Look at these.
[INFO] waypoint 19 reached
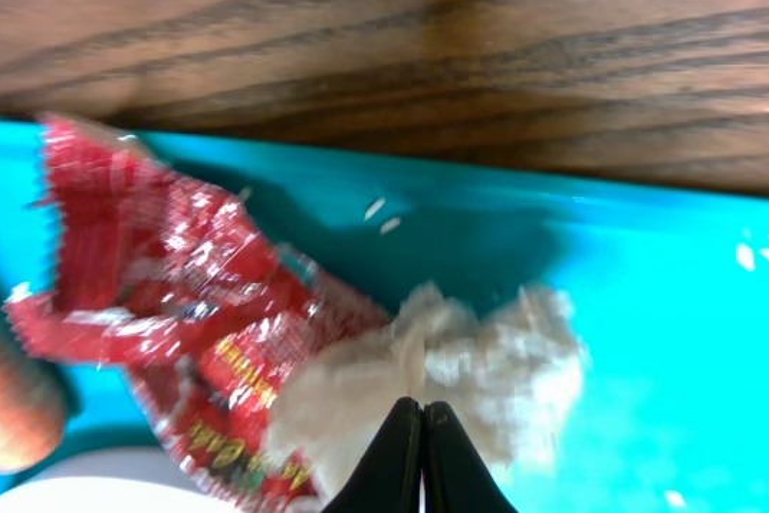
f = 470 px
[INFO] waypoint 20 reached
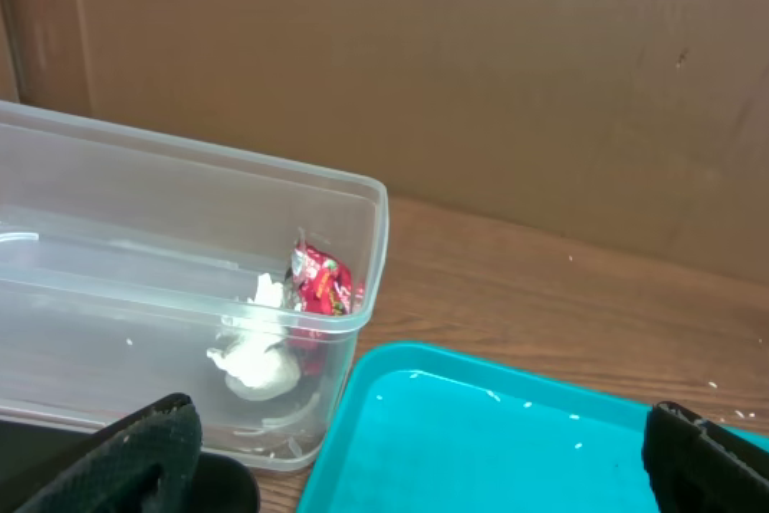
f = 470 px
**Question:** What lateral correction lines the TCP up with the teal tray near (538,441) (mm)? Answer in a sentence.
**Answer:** Compared with the fingertips, the teal tray near (538,441) sits off to the side by 78 mm to the right.

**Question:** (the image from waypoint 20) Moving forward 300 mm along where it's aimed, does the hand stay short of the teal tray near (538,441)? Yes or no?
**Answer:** no

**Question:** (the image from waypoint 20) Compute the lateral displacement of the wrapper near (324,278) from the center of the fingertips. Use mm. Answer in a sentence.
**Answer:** The side offset from the fingertips to the wrapper near (324,278) works out to 79 mm to the left.

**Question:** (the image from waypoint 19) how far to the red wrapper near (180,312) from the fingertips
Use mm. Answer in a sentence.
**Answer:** The straight-line distance between the gripper tips and the red wrapper near (180,312) is 68 mm.

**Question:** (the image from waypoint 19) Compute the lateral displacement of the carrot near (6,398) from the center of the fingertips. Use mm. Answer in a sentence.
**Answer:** Relative to the jaws, the side-to-side position of the carrot near (6,398) is 130 mm to the left.

